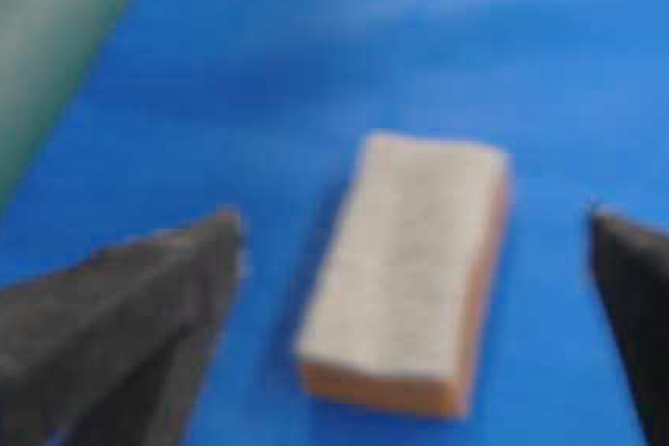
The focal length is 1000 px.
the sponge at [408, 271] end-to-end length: 10 centimeters
